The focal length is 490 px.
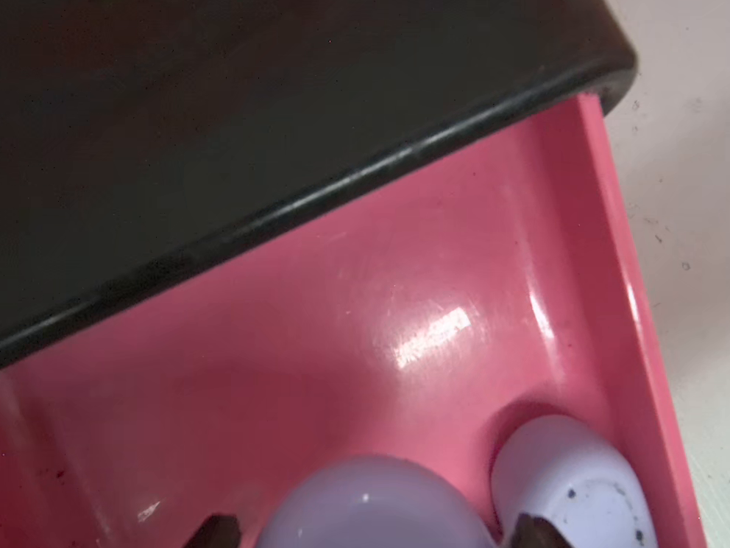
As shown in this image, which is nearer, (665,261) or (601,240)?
(601,240)

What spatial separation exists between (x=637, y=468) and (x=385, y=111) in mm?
145

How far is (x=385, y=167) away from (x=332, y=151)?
0.034 ft

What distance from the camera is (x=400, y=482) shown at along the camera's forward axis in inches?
3.43

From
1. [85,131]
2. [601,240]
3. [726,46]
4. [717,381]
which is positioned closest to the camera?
[85,131]

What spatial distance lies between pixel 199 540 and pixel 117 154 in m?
0.07

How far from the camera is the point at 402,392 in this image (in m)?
0.15

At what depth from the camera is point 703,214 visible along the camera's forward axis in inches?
11.33

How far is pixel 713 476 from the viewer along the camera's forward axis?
0.864 feet

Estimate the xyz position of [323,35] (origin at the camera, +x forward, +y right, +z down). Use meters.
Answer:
(0.097, -0.008, -0.044)

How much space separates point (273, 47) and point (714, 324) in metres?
0.29

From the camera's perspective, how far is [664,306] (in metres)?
0.28

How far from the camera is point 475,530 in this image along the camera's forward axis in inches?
3.43

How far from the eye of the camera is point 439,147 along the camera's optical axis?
97 millimetres

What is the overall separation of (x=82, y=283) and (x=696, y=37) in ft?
1.21

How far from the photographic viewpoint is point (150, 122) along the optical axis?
3.66 inches

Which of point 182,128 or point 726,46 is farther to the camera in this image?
point 726,46

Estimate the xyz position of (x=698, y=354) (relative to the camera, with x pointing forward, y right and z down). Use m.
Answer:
(0.274, 0.187, 0.042)

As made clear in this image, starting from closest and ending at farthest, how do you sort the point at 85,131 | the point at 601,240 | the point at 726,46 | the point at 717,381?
the point at 85,131
the point at 601,240
the point at 717,381
the point at 726,46

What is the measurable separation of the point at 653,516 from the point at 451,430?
0.07 metres

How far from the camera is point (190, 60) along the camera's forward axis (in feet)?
0.31

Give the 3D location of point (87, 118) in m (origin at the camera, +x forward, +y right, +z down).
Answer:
(0.093, -0.052, -0.027)
